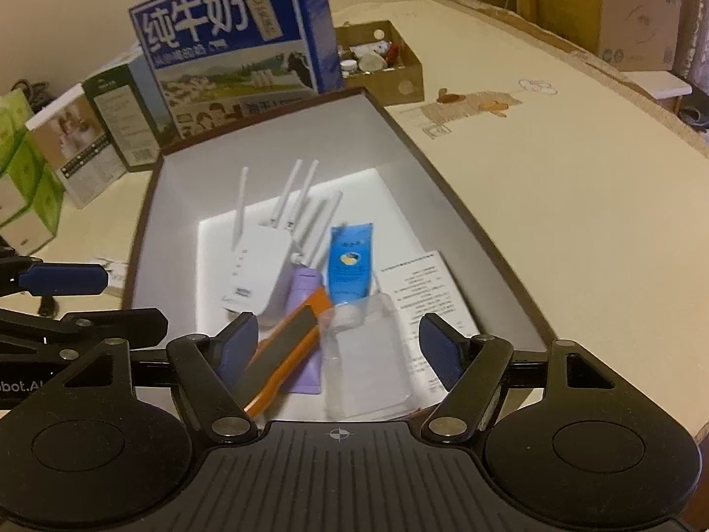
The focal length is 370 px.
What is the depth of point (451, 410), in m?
0.062
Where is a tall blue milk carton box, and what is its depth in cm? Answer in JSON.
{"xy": [236, 43], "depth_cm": 36.0}
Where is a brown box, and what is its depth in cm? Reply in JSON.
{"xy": [398, 83], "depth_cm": 55.8}
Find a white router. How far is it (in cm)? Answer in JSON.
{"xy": [264, 251], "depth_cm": 33.5}
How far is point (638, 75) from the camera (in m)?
0.674
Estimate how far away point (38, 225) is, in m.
0.491
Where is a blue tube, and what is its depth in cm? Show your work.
Location: (352, 242)
Edges: (328, 263), (371, 264)
Apparent size = sqrt((371 - 328)^2 + (264 - 263)^2) = 43 px
Actual size ≈ 4.1 cm
Distance = focal length * actual size / apparent size = 370 * 4.1 / 43 = 35.3 cm
